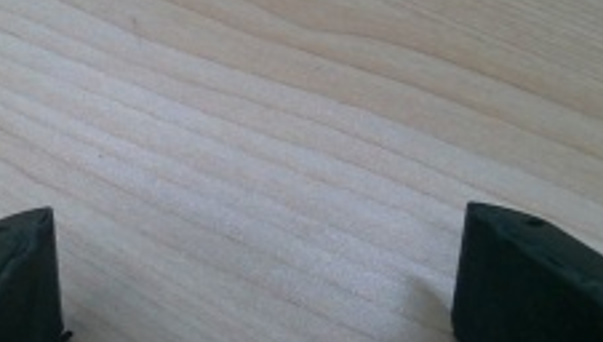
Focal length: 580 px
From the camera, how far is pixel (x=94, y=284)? It's about 10.3 centimeters away.
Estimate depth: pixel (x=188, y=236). It's 11.1 centimeters away.
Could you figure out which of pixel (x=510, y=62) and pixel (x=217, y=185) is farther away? My answer is pixel (x=510, y=62).
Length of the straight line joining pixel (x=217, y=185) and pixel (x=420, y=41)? Roughly 6.4 centimeters in a straight line.
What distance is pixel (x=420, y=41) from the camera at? Maybe 14.8 centimeters.
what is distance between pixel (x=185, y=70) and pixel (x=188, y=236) approx 4.3 centimeters
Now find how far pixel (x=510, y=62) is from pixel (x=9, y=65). Approximately 11.8 centimeters.
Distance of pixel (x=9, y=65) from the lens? Looks like 12.8 centimeters.
